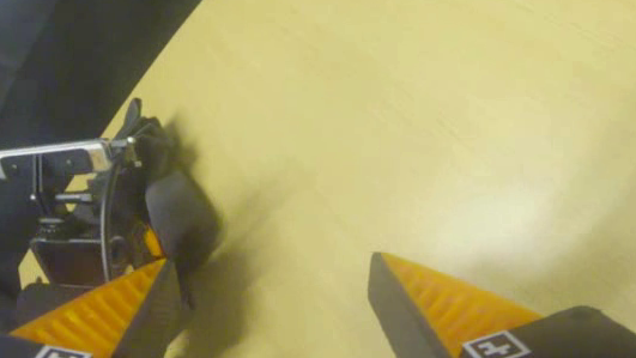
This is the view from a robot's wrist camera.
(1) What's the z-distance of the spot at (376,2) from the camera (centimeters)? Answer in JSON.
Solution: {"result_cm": 33.6}
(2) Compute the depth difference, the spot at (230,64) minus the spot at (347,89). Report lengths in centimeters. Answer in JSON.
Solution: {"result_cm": 11.8}
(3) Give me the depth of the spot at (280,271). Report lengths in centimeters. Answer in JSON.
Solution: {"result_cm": 31.6}
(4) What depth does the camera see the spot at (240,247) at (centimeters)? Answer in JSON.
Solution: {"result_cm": 35.0}
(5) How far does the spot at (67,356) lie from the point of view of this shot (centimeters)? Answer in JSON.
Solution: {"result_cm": 7.6}
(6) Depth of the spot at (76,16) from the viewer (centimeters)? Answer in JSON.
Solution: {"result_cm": 56.0}
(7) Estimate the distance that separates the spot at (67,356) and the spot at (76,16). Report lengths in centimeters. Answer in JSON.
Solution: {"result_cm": 73.8}
